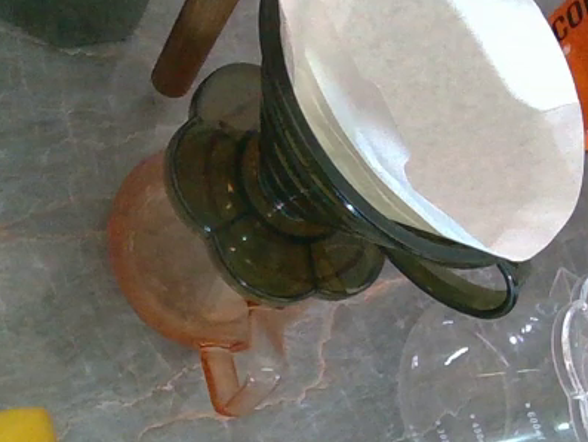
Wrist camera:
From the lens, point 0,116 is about twenty-seven centimetres away.
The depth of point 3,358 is twenty-four centimetres.
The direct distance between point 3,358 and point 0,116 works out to eleven centimetres.
